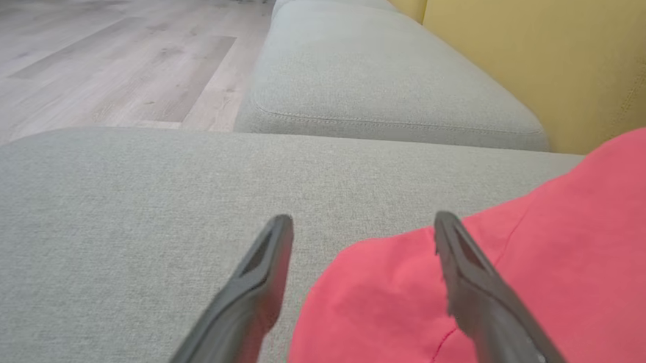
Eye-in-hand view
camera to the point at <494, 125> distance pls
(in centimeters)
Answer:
58.5cm.
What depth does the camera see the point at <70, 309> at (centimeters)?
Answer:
20.7cm.
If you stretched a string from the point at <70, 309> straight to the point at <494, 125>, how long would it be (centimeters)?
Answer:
59.8cm.
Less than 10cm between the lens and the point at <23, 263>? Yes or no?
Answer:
No.
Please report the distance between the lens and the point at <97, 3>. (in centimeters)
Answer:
274.2cm.
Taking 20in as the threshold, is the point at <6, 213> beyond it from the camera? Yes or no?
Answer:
No.
